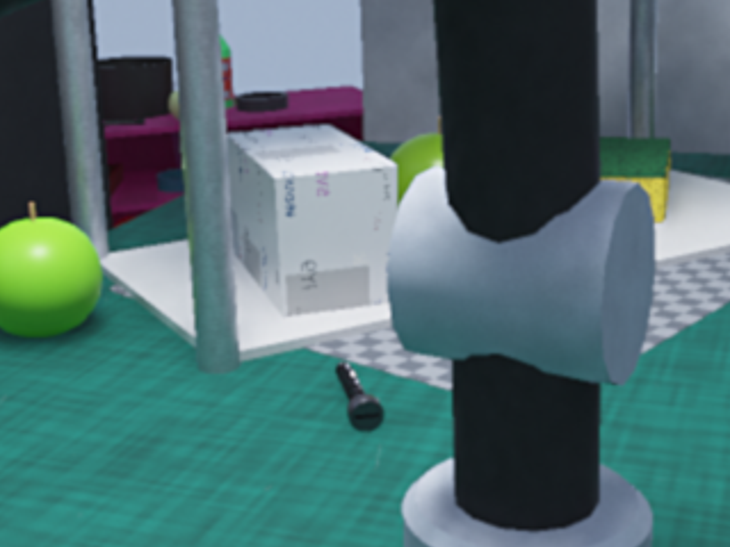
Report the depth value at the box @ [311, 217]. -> approx. 63.3 cm
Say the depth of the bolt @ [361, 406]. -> approx. 51.4 cm
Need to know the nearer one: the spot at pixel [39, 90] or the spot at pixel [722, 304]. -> the spot at pixel [722, 304]
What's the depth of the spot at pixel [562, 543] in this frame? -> approx. 36.0 cm
